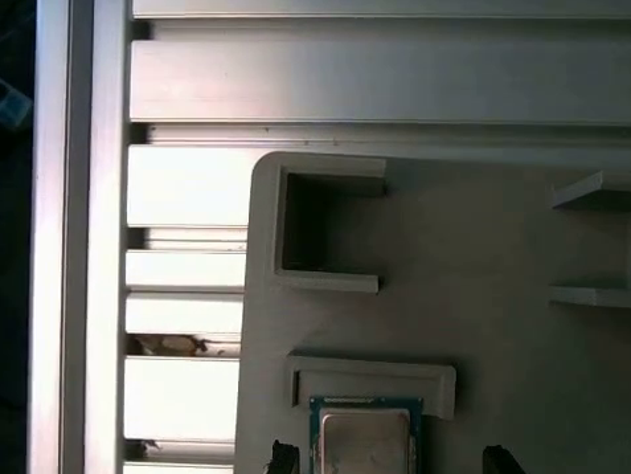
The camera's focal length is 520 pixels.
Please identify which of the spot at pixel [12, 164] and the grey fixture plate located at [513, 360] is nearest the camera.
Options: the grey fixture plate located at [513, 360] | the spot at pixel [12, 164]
the grey fixture plate located at [513, 360]
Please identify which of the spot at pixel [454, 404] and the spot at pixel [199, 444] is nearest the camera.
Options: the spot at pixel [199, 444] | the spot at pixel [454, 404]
the spot at pixel [454, 404]
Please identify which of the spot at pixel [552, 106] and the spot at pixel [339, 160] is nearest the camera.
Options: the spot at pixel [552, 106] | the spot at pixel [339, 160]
the spot at pixel [339, 160]
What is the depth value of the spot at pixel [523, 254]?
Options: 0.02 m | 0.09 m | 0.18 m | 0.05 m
0.18 m
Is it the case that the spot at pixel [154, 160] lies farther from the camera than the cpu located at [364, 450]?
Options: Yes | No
Yes
